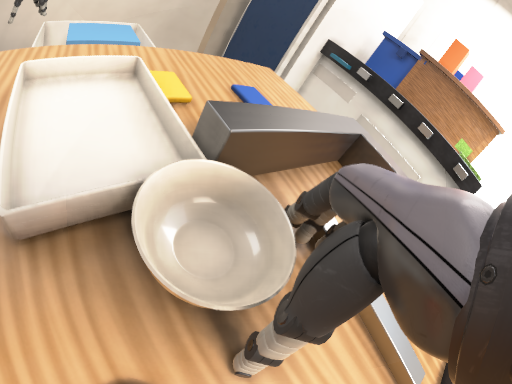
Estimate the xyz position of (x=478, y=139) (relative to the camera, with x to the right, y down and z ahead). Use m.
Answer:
(1.196, -0.282, 0.886)

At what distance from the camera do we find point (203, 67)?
370mm

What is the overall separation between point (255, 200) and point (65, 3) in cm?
158.7

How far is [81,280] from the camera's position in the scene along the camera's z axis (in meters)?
0.107

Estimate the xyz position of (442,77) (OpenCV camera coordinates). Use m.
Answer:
(1.039, -0.638, 0.956)

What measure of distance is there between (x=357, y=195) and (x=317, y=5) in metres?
1.326

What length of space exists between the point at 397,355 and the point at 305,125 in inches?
9.26

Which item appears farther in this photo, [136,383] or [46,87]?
[46,87]

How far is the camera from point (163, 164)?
0.189 m

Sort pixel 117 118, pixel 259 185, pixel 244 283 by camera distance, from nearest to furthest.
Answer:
pixel 244 283, pixel 259 185, pixel 117 118

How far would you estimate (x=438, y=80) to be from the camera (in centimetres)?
97.9

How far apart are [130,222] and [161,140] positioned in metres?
0.089

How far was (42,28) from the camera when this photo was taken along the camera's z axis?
1.796 feet

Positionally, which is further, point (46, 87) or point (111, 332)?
point (46, 87)

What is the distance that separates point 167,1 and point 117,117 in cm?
152.5

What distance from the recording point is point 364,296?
68 millimetres

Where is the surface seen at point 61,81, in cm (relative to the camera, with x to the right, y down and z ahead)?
(-21.7, -12.3, 18.8)

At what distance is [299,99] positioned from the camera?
480 mm

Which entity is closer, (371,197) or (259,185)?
(371,197)

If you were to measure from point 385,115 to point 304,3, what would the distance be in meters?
0.740

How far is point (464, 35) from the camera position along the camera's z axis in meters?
1.174

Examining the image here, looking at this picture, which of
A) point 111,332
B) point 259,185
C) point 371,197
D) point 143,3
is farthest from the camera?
point 143,3

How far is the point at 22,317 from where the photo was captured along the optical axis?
0.073 m
